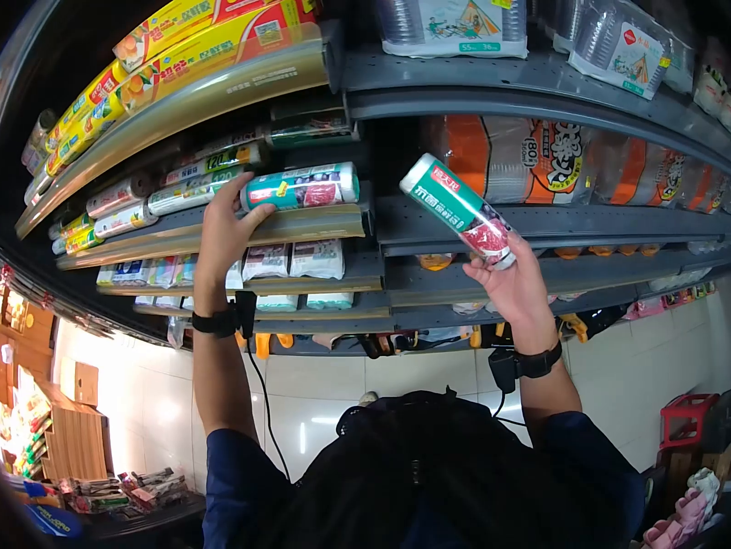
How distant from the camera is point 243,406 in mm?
355

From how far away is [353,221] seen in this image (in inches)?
15.09

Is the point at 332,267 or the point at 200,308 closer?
the point at 200,308

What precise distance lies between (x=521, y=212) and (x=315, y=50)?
43.9 centimetres

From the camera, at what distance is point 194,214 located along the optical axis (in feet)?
1.485

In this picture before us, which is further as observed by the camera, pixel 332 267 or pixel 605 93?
pixel 332 267

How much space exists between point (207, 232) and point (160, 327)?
145.4cm

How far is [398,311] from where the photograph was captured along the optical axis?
993 millimetres

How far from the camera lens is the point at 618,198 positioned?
38.5 cm

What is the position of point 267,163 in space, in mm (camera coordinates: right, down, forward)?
(-176, -195, 454)

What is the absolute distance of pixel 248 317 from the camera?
1.304 ft

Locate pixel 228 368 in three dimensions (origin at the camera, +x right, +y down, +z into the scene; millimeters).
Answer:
(-190, 132, 343)

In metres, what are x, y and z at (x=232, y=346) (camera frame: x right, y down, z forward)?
(-0.190, 0.104, 0.362)

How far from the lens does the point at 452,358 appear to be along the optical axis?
132.1 cm

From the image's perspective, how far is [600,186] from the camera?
1.301 feet

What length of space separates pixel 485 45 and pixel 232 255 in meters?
0.388

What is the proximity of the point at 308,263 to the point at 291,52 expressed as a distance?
47.2cm

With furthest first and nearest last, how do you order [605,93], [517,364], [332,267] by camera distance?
[332,267] > [517,364] > [605,93]

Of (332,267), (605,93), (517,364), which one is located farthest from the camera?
(332,267)

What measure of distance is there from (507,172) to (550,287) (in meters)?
0.671

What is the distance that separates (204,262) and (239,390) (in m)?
0.186

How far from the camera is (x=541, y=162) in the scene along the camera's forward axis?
35.5 cm
